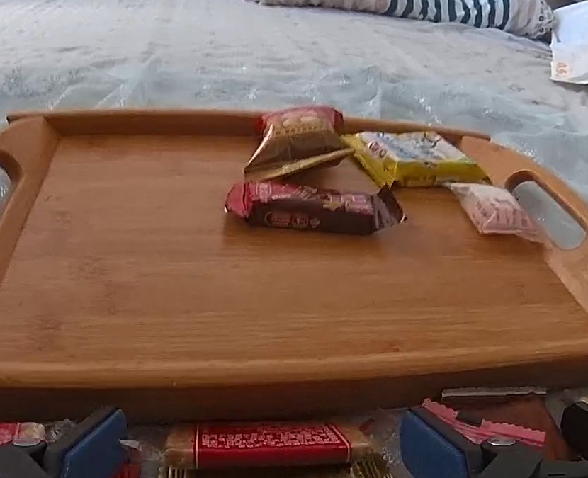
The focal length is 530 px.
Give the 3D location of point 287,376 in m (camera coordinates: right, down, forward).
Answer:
(-0.002, 0.045, 0.170)

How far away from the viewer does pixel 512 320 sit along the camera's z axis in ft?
0.80

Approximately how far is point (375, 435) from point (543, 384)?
0.08 meters

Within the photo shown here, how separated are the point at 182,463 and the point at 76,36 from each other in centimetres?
70.1

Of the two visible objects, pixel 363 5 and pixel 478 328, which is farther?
pixel 363 5

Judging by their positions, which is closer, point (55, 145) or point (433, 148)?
point (55, 145)

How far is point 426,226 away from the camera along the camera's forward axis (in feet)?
1.00

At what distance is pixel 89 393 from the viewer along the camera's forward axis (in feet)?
0.51

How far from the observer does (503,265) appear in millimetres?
283

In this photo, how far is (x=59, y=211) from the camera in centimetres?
26.8

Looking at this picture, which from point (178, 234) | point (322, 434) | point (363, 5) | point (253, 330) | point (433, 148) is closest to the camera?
point (322, 434)

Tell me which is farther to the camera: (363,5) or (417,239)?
(363,5)

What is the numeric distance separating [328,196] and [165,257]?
93mm

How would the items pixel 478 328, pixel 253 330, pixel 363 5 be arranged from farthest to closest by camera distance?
1. pixel 363 5
2. pixel 478 328
3. pixel 253 330

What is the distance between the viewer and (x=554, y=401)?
20.0 centimetres

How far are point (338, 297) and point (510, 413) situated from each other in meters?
0.09

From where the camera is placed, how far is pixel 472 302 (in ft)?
0.82

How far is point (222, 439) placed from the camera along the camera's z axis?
0.15m

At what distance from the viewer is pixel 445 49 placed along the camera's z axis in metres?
0.92

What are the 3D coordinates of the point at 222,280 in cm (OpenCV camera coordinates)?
(-3.2, 1.8, 23.8)

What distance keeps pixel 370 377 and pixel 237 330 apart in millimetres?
62

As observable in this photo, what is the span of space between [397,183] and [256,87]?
213 millimetres

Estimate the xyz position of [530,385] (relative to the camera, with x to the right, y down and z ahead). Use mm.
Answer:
(98, 58, 195)
